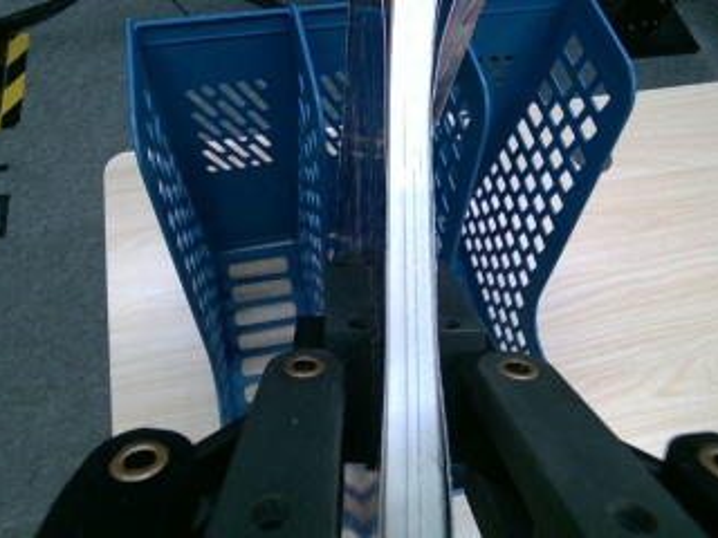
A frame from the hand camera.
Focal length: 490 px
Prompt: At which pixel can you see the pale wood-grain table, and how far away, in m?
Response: column 676, row 258, 0.54 m

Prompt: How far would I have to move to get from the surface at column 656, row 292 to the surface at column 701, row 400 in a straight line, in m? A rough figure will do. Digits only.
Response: 0.11

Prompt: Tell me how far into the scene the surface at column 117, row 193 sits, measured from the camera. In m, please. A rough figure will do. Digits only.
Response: 0.50

